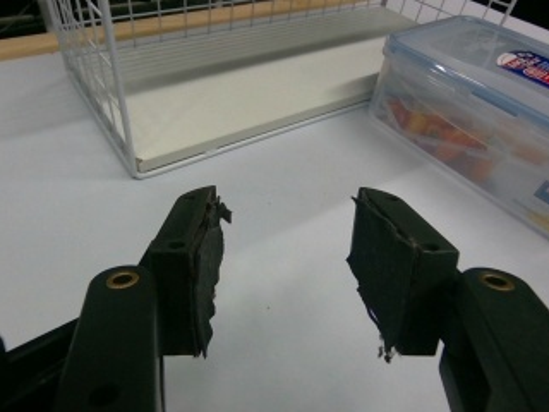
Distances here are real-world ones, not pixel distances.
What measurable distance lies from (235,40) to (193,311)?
1.149 feet

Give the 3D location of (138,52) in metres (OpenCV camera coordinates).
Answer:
(-0.125, -0.140, 0.332)

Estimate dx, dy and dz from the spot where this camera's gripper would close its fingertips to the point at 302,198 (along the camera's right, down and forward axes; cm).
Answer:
(1.6, -1.3, 13.6)

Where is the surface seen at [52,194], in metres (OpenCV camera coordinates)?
(-0.139, -0.007, 0.224)

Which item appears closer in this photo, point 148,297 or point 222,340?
point 148,297

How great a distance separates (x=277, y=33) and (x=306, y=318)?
31.4 cm

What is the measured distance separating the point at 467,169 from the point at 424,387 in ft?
0.54

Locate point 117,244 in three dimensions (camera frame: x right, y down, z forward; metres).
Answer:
(-0.089, 0.022, 0.206)

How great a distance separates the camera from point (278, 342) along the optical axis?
180 mm

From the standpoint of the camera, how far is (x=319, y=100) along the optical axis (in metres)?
0.32

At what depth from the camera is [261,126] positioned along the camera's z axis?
0.925 feet

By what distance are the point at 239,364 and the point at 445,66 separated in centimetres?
23.0

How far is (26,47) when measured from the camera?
36.9 cm

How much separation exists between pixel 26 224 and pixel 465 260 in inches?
10.31

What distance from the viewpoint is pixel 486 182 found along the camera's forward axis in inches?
10.57

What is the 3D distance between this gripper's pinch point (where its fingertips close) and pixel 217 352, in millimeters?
90

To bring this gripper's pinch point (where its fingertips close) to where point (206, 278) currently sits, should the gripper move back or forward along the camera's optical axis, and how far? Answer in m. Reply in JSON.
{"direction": "back", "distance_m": 0.028}

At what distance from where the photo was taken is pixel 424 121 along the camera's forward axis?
0.933ft

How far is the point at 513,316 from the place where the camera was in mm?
63

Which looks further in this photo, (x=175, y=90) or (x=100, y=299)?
(x=175, y=90)

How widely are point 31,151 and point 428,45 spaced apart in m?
0.29

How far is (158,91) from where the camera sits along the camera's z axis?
0.29 meters

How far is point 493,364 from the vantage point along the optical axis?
0.188 ft

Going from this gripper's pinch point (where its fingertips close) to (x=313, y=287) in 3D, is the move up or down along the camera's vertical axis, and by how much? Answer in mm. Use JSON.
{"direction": "down", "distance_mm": 37}

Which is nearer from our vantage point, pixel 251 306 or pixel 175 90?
pixel 251 306

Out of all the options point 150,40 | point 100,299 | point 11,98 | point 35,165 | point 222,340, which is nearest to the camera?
point 100,299

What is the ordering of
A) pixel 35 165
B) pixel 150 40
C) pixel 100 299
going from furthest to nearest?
pixel 150 40
pixel 35 165
pixel 100 299
